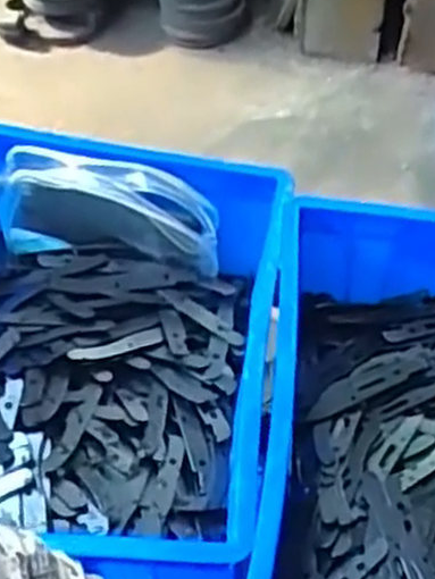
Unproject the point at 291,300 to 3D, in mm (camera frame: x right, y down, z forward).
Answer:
(59, 9, 697)

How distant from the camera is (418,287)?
0.795 m

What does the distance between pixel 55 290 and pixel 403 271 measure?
31.3 cm

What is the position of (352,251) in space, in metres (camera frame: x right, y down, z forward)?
(0.123, -0.034, 0.791)

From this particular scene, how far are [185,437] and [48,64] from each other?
1721mm

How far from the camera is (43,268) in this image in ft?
2.611

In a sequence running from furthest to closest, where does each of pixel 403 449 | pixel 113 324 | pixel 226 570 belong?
pixel 113 324, pixel 403 449, pixel 226 570

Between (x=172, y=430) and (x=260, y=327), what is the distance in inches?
4.61

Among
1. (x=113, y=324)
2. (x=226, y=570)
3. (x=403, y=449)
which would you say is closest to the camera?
(x=226, y=570)

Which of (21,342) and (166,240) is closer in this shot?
(21,342)

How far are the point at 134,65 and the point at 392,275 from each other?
5.214 ft

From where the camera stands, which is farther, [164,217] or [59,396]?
[164,217]

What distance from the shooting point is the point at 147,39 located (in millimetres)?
2344

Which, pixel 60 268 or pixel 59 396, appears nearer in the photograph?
pixel 59 396

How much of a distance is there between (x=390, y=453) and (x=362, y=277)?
0.196 metres

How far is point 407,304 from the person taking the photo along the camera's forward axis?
78.4cm

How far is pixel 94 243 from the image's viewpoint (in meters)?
0.805

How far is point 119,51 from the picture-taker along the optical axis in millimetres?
2305

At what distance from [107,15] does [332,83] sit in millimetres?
585

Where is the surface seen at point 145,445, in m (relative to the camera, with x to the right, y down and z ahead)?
(-0.057, 0.125, 0.694)

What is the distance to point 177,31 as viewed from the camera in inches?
91.36

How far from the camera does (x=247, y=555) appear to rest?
0.513 metres

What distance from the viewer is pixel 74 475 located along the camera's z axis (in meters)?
0.663
